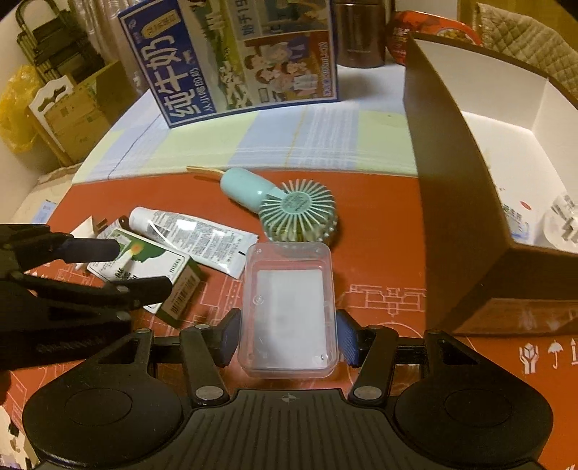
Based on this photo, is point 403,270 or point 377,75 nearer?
point 403,270

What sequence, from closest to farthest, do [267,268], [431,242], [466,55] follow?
1. [267,268]
2. [431,242]
3. [466,55]

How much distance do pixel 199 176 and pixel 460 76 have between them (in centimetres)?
38.4

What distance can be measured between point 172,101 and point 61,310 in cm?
37.2

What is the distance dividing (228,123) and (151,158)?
126 millimetres

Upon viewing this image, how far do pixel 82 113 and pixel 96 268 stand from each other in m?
1.106

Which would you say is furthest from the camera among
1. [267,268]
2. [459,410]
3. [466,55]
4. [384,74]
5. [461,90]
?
[384,74]

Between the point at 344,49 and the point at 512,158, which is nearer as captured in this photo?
the point at 512,158

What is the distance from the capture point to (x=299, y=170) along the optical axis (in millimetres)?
282

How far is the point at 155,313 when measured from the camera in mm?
182

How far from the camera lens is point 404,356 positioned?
83 mm

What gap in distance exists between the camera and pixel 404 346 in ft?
0.276

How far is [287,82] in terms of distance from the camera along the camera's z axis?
0.328 metres

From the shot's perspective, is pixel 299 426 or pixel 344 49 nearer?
pixel 299 426

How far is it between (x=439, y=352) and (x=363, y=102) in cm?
37.5

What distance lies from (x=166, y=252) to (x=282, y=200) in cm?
10.6

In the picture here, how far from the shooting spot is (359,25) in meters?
0.352

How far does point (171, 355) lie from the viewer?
84 millimetres

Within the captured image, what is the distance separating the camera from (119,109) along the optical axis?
92.2 centimetres

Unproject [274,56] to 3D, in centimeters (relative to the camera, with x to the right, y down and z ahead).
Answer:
(-1.7, -25.6, 29.2)

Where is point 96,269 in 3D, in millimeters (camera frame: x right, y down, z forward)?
(-182, 18, 211)

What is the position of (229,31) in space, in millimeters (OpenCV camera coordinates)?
(-74, -278, 256)

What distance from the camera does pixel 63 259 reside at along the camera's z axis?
0.468 ft
